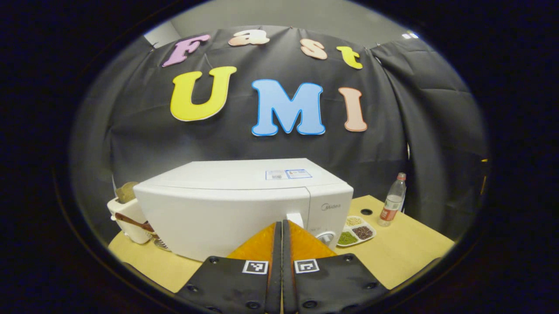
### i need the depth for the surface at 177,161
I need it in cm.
53.7

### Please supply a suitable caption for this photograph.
A gripper faces a tabletop kitchen setup before a black curtain bearing colourful letters.

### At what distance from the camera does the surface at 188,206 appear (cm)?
16.6

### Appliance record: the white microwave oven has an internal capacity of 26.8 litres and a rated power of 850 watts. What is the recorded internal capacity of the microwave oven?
26.8 litres

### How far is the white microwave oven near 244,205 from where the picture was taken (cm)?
17.4

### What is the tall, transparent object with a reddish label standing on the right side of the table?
It is a plastic bottle.

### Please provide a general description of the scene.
A white microwave oven stands on a light tan table, with a toaster-like appliance to its left and a plastic bottle and a small divided tray of food-like items to its right. Behind it hangs a black curtain decorated with colourful letters reading "Fast UMI". The two jaws of a gripper are visible at the bottom of the circular fisheye view.

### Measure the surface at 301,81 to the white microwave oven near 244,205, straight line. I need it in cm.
72.4

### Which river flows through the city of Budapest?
The Danube

